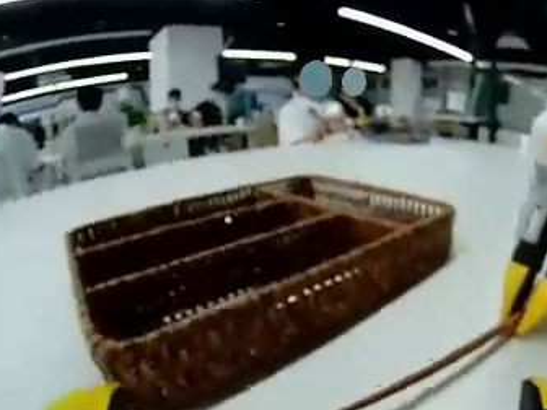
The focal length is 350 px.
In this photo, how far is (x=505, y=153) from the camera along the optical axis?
1.208 m

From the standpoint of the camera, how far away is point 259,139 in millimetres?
3418

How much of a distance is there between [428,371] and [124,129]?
2.443 m

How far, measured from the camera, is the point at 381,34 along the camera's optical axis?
4595mm

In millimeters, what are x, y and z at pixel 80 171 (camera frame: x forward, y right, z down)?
(2089, -1321, -256)

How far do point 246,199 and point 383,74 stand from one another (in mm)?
5254

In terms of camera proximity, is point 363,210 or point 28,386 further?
point 363,210

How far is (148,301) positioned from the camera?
0.777ft

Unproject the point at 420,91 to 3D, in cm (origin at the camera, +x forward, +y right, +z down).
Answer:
(500.9, 231.9, -188.4)

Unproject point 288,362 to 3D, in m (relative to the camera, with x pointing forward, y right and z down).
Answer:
(0.204, 0.009, 0.100)

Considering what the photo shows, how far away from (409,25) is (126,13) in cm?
388.8

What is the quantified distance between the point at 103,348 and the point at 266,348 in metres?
0.099

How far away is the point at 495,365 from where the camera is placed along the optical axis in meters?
0.170

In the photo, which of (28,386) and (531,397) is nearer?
(531,397)

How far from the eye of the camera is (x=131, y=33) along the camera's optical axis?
4095 millimetres

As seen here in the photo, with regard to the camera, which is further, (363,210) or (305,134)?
(305,134)

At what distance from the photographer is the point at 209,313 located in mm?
173

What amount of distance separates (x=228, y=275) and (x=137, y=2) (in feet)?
15.143

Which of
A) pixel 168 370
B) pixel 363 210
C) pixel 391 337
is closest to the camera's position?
pixel 168 370

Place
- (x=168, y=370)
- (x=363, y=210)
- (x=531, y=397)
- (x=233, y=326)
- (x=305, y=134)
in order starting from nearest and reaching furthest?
1. (x=531, y=397)
2. (x=168, y=370)
3. (x=233, y=326)
4. (x=363, y=210)
5. (x=305, y=134)

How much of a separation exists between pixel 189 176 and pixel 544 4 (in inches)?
177.71

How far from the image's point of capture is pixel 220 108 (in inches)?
145.84

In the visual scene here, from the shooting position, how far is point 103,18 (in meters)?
3.789
